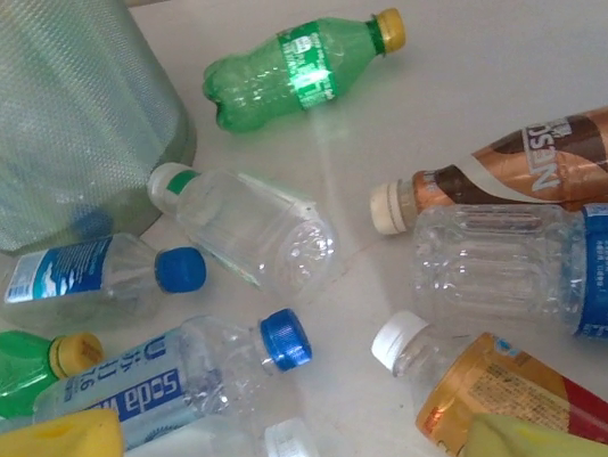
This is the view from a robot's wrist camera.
If the arm must approach the yellow cap at (75, 353) from the side without crossing over the green bottle at (310, 63) in the image, should it come from the right or left? Format: JSON
=> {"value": "left"}
After mirroring the image left-to-right, would the green bottle at (310, 63) sit to the left or right of the yellow cap at (75, 353)? Format: JSON
=> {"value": "left"}
Suppose the brown-labelled bottle at (591, 156) gets flicked horizontally so it crosses the whole picture before leaving. Does it go right or left? Format: JSON
=> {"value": "left"}
With x growing to the right, is centre_x minus the brown-labelled bottle at (591, 156)'s x greater than zero? Format: JSON
=> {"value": "no"}
